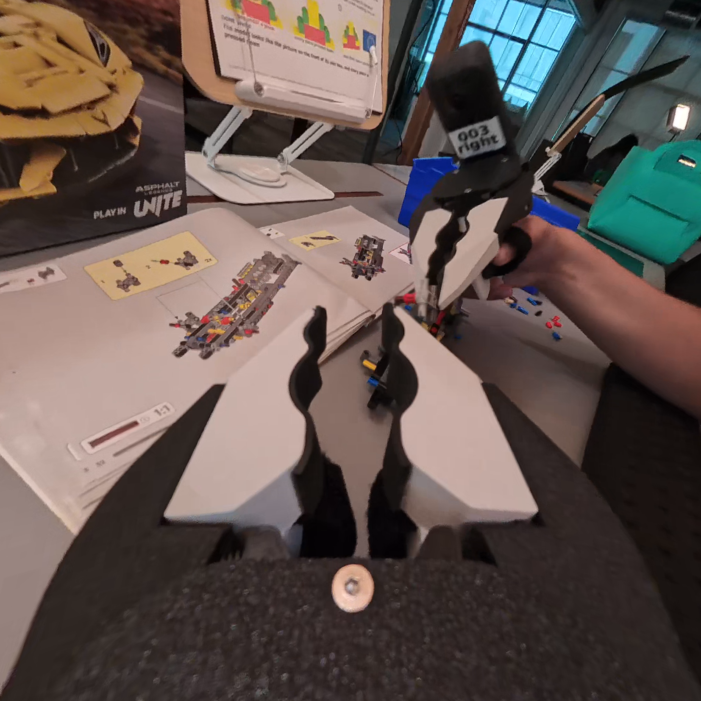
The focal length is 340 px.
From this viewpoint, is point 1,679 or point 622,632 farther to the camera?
point 1,679

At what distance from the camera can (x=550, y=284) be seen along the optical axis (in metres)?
0.327

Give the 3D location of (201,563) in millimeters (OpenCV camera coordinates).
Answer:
(-24, 35, 57)

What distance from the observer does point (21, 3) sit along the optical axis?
0.686 feet

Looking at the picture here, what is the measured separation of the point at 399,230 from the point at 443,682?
0.600m

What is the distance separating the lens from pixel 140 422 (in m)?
0.202

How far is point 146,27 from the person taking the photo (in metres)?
0.269

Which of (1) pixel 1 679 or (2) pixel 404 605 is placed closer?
(2) pixel 404 605

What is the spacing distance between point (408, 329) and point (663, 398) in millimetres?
378

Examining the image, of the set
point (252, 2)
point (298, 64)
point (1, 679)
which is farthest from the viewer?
point (298, 64)

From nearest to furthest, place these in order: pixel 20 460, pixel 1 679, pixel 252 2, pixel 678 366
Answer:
pixel 1 679
pixel 20 460
pixel 678 366
pixel 252 2

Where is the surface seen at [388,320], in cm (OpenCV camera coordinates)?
(1.5, -1.1, 12.9)

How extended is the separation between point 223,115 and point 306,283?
3.723 m

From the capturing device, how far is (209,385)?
23.5 centimetres

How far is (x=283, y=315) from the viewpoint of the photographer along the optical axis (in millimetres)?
303

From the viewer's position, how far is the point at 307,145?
1.841 ft

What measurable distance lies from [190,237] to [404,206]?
388mm

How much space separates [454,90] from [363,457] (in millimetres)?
264

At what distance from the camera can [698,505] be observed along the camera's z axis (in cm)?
26.3

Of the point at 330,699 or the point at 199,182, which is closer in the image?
the point at 330,699

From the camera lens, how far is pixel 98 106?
26.7cm

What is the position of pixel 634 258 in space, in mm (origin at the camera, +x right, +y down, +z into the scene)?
(904, -292, 1063)

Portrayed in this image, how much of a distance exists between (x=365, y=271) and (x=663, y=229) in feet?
4.015
